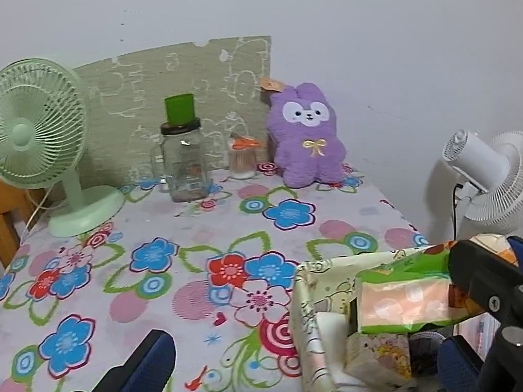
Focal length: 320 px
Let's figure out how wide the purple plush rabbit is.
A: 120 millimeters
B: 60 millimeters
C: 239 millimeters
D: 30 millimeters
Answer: A
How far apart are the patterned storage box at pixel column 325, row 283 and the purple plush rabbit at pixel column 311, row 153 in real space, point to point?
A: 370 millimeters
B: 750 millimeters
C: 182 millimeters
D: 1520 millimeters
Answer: A
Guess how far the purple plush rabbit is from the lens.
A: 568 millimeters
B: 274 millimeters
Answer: A
